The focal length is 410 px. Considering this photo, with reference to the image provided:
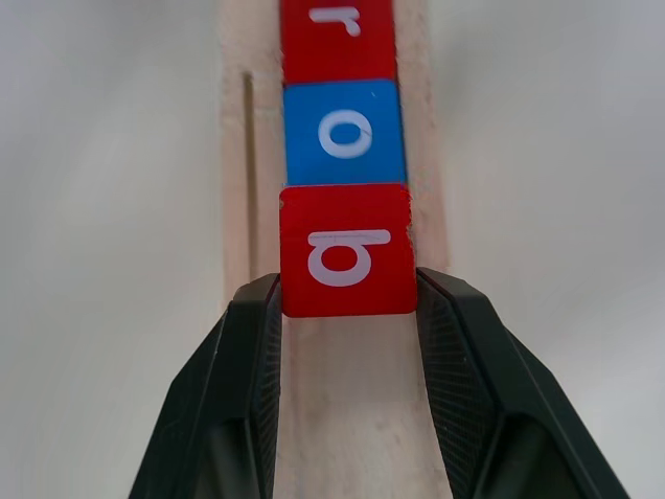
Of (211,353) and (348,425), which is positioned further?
(348,425)

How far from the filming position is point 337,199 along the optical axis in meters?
0.098

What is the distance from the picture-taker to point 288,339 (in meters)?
0.104

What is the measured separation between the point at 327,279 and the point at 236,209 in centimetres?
3.6

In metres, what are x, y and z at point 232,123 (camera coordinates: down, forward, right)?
(-0.035, 0.115, -0.028)

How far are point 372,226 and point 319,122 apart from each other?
3.2 cm

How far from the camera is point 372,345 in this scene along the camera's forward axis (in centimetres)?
10.4

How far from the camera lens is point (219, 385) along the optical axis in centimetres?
6.1

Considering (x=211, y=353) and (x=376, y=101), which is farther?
(x=376, y=101)

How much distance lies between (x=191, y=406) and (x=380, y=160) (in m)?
0.071

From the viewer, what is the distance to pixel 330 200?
0.322 feet

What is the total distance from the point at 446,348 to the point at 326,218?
0.134ft

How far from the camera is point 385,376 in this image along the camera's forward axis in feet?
0.337

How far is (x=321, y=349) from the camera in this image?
0.104 metres

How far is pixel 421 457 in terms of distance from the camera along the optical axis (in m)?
0.100

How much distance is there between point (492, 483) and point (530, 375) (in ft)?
0.058

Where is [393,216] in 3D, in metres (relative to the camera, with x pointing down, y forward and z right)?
(-0.008, 0.096, 0.014)

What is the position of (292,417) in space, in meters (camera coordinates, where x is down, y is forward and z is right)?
(0.042, 0.103, -0.010)

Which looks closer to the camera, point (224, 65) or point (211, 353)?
point (211, 353)

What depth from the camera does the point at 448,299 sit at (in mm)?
76

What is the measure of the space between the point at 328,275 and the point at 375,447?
1.77 inches
